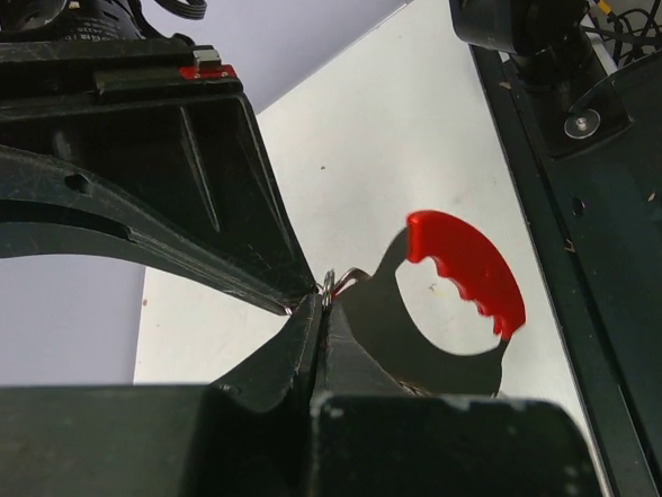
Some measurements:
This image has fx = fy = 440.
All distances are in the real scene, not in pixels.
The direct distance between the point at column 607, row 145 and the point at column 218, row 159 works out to 0.380 meters.
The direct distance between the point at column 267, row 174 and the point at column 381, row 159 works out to 0.425 meters.
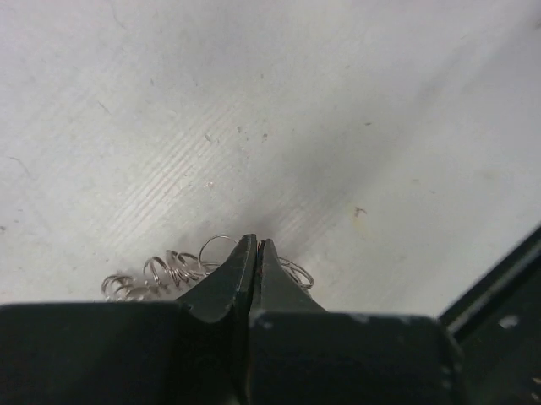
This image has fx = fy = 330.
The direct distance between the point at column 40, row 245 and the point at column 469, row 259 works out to 0.305 meters.
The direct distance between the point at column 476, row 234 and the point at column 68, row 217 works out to 0.287 meters.
